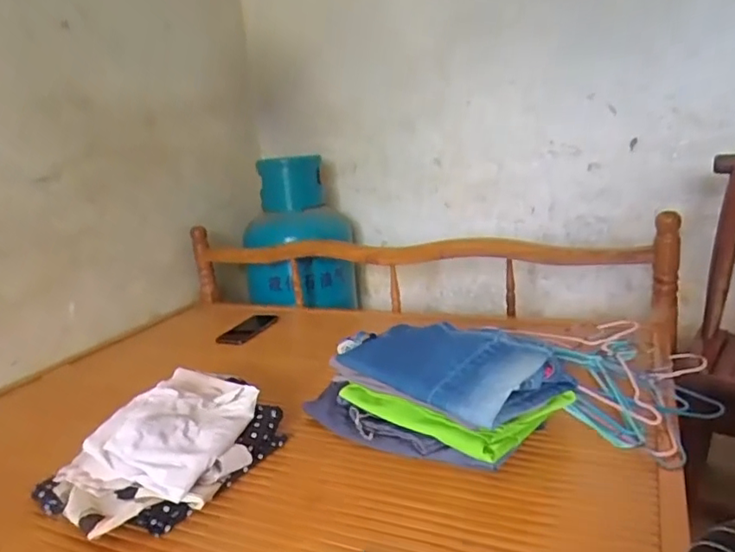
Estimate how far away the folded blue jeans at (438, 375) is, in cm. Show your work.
Endpoints: (340, 353), (572, 389)
True size ≈ 33.2 cm
Size in pixels = √((572 − 340)² + (389 − 353)²) = 235 px
Focal length ≈ 560 px
Distance = focal length × true size / size in pixels = 560 × 33.2 / 235 = 79.1 cm
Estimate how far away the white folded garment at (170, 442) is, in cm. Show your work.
Endpoints: (220, 378), (113, 490)
True size ≈ 20.5 cm
Size in pixels = √((220 − 113)² + (490 − 378)²) = 155 px
Distance = focal length × true size / size in pixels = 560 × 20.5 / 155 = 74.1 cm
